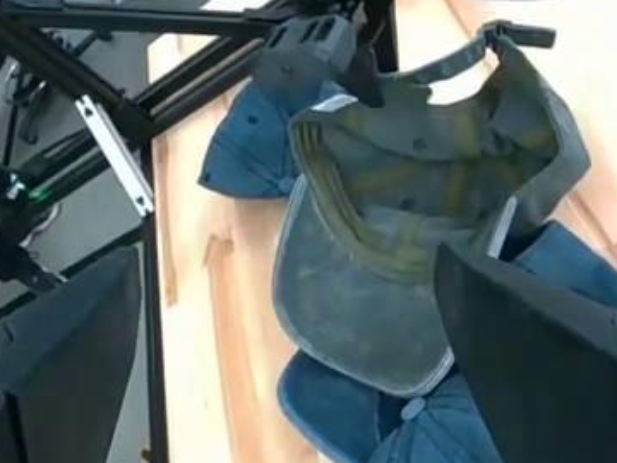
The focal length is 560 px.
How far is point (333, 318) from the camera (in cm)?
40.2
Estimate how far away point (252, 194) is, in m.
0.514
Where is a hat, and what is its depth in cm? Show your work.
Pixel: (417, 167)
Endpoints: (300, 346), (521, 28)
Size in pixels = sqrt((521 - 300)^2 + (346 - 28)^2) = 387 px
Actual size: about 26.3 cm
Distance = focal length * actual size / size in pixels = 560 * 26.3 / 387 = 38.1 cm
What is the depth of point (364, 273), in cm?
40.4
